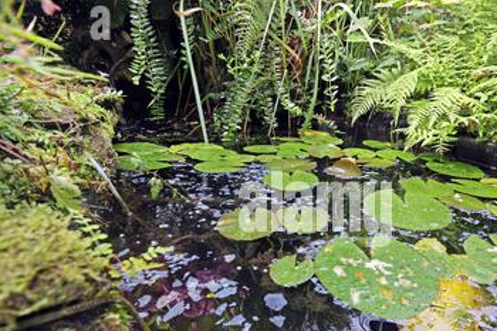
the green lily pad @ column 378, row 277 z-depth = 87.6 cm
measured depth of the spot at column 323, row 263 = 91.6 cm
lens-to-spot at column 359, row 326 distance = 82.9 cm
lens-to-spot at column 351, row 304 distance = 82.6 cm
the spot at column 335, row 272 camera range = 89.2 cm
